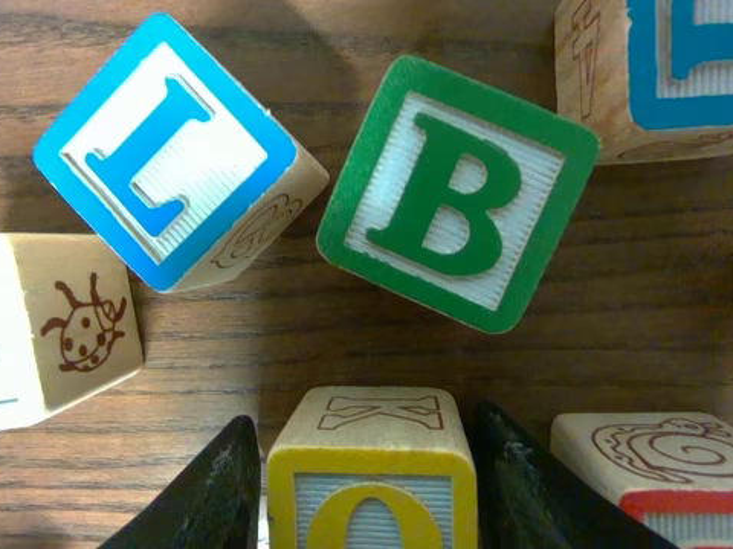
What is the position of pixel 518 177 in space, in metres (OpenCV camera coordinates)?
(0.020, -0.013, 0.066)

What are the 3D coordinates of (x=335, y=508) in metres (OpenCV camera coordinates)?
(-0.005, 0.034, 0.071)

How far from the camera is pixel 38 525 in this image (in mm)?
107

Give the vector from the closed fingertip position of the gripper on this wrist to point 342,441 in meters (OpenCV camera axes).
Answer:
(0.000, -0.010, -0.022)

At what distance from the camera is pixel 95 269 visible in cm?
9.1

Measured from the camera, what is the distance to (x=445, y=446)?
7.1 cm

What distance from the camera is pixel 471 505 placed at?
70 mm

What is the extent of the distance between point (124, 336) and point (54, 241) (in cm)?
2.4

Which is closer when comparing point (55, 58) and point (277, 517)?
point (277, 517)

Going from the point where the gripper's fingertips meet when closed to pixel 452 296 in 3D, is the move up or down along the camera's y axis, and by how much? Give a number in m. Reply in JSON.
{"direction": "up", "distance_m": 0.031}

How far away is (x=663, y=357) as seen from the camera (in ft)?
0.314

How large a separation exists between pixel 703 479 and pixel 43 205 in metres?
0.128

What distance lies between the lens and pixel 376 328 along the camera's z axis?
100 millimetres

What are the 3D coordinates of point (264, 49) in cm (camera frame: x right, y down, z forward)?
(-2.0, -4.5, 9.8)

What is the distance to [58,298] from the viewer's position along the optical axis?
0.262ft

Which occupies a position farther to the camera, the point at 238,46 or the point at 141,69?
the point at 238,46

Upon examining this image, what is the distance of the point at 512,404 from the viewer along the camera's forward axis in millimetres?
98

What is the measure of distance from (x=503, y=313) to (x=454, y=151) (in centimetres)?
2.3

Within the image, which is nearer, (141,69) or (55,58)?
(141,69)

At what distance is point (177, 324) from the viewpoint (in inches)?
4.03

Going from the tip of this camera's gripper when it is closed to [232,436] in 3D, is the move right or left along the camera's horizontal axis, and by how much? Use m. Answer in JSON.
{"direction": "left", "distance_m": 0.020}

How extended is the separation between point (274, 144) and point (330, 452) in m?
0.044

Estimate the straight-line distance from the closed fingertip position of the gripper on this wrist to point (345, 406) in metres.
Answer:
0.012

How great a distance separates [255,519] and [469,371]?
49mm

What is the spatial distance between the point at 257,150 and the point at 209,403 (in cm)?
5.9
